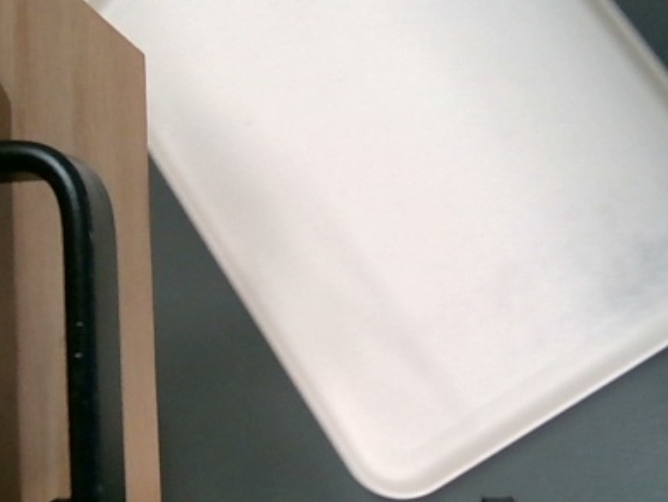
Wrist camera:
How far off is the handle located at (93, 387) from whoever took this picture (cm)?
13.8cm
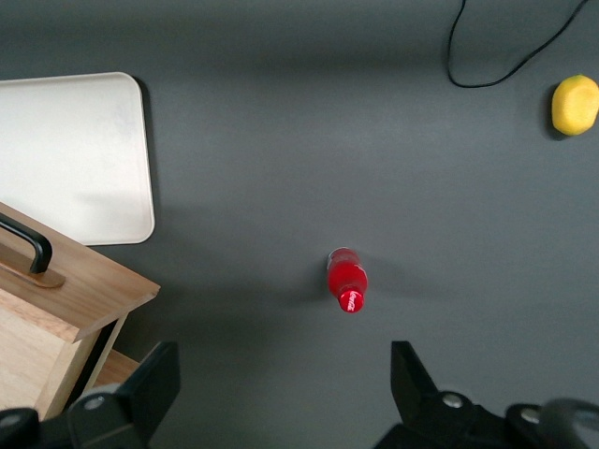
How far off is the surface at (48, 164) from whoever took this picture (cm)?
59.4cm
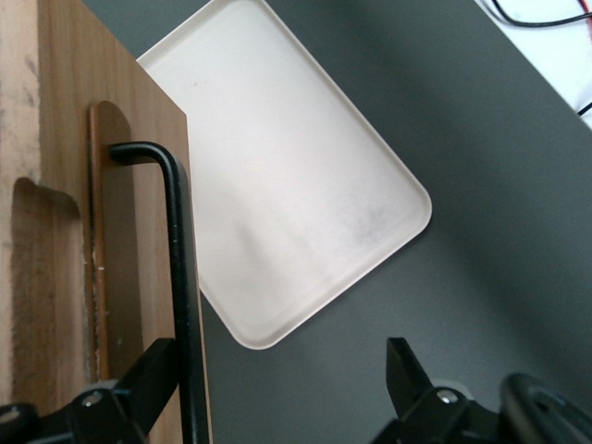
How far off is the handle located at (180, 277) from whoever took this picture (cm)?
14.6cm
